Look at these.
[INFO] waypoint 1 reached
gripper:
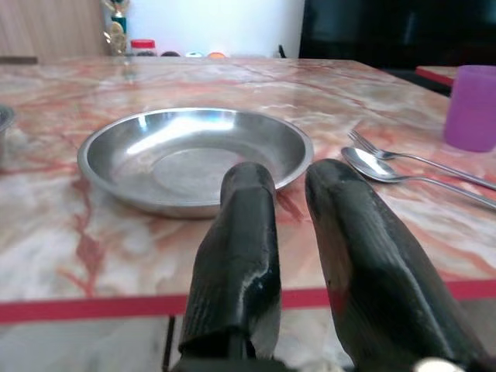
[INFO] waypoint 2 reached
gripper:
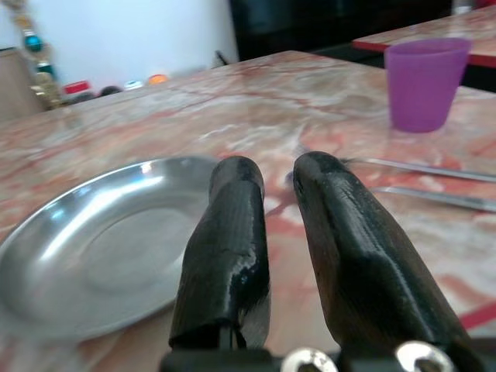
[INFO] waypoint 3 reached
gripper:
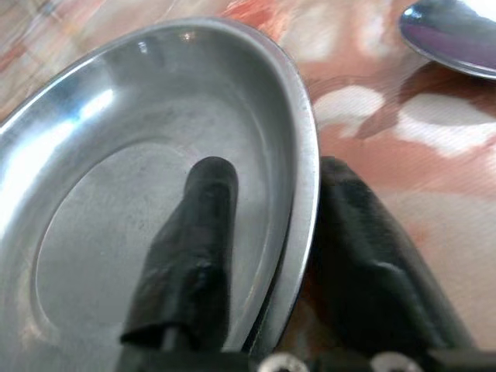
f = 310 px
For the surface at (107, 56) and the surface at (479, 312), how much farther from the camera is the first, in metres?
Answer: about 0.098m
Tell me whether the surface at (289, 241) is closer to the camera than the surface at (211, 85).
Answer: yes
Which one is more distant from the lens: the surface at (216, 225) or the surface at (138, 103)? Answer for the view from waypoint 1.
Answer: the surface at (138, 103)
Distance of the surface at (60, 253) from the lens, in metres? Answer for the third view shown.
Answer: about 0.143m
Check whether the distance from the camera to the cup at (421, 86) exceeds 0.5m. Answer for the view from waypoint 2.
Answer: no
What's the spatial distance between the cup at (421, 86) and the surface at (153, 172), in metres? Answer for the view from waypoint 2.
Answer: about 0.267m
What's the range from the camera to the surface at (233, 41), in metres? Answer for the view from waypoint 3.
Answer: about 0.128m
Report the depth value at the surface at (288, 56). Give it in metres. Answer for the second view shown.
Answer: about 1.005m
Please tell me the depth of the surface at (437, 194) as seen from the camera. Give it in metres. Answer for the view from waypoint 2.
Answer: about 0.217m
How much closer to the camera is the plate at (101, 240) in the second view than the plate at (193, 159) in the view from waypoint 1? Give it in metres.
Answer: 0.046m
